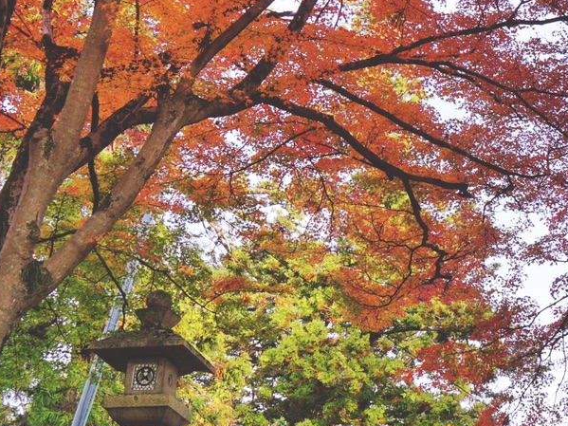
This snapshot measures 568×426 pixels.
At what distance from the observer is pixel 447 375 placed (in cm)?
1375

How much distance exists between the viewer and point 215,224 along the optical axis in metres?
12.9

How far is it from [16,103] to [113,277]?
325 cm

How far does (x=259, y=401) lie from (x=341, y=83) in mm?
10381

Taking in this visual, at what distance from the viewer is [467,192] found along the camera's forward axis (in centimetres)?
990

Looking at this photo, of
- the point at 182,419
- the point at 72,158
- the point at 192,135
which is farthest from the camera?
the point at 192,135

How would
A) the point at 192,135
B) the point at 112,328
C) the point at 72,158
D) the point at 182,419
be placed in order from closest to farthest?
the point at 72,158
the point at 182,419
the point at 192,135
the point at 112,328

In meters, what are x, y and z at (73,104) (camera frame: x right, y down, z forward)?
(-1.44, -0.78, 7.37)

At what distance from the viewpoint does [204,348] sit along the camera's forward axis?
1850 centimetres

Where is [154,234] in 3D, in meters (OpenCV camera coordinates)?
(-1.64, 0.28, 13.61)

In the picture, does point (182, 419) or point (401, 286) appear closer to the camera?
point (182, 419)

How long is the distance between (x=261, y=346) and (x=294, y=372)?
1.62m

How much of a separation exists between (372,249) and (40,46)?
4.46 metres

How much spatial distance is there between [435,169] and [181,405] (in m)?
3.64

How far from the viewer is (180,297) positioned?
15645 mm

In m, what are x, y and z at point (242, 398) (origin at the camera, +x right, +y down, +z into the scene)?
(-0.68, 3.48, 19.09)

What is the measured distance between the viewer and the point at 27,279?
710 cm

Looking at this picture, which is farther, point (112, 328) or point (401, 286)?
point (112, 328)

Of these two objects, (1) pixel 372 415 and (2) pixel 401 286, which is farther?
(1) pixel 372 415

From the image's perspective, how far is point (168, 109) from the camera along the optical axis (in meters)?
7.92

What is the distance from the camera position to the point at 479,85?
9.52 meters

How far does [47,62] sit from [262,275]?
11144 mm

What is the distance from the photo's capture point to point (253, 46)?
28.3ft
